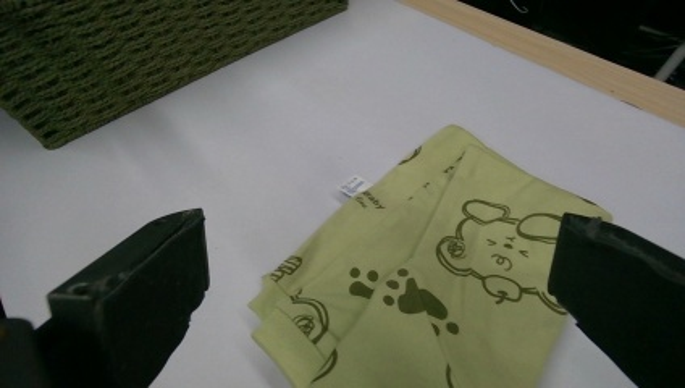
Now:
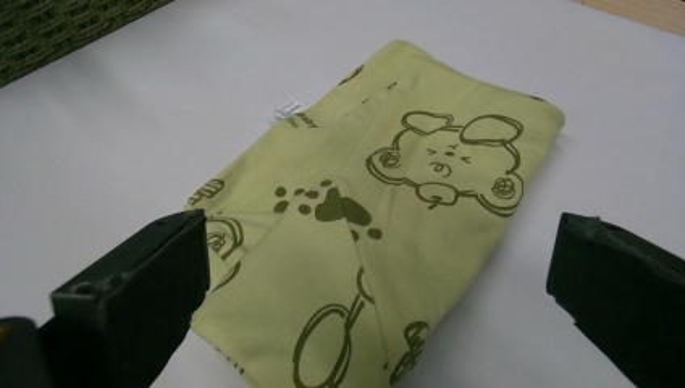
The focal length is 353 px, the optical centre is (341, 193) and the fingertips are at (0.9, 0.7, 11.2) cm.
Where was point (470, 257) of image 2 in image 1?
[537, 355]
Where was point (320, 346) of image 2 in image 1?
out of view
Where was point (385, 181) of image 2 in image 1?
[453, 272]
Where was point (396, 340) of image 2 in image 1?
out of view
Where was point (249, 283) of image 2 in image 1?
[348, 375]
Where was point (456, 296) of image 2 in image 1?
out of view
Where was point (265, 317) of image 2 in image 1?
out of view
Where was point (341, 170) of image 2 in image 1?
[413, 257]
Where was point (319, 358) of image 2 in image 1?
out of view
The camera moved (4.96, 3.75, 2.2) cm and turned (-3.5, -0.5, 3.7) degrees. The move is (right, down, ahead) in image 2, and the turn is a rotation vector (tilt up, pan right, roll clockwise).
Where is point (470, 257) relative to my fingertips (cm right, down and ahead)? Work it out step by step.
Same point in image 1: (537, 355)
Lens distortion: small
Corrected for the turn = (537, 355) rotated by (3.5, 0.5, -3.7) degrees = (545, 318)
Parallax in x = 545 − 470 = 75 px
Pixels from centre = 545 − 341 = 204 px
Depth = (focal length × move right − pixels from centre × move ahead) ÷ parallax = (353 × 4.96 − 204 × 2.2) ÷ 75 = (1750.88 − 448.8) ÷ 75 = 1302.08 ÷ 75 = 17.4 cm
Right of the camera = (x − centre x) × depth ÷ focal length = (470 − 341) × 17.4 ÷ 353 = 6.4 cm
Down from the camera = (y − centre y) × depth ÷ focal length = (257 − 193) × 17.4 ÷ 353 = 3.2 cm
Offset = (right, down, depth) − fingertips = (6.4, 3.2, 17.4) − (0.9, 0.7, 11.2) = (5.5, 2.5, 6.2) cm
Between the fingers? no
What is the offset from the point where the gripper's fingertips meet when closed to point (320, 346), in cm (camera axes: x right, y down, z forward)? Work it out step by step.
Same point in image 1: out of view, so can't triangulate
Estimated depth ≈ 12.6 cm
Right of the camera = (x − centre x) × depth ÷ focal length = (320 − 341) × 12.6 ÷ 353 = -0.7 cm
Down from the camera = (y − centre y) × depth ÷ focal length = (346 − 193) × 12.6 ÷ 353 = 5.5 cm
Offset = (right, down, depth) − fingertips = (-0.7, 5.5, 12.6) − (0.9, 0.7, 11.2) = (-1.6, 4.8, 1.4) cm
Between the fingers? no
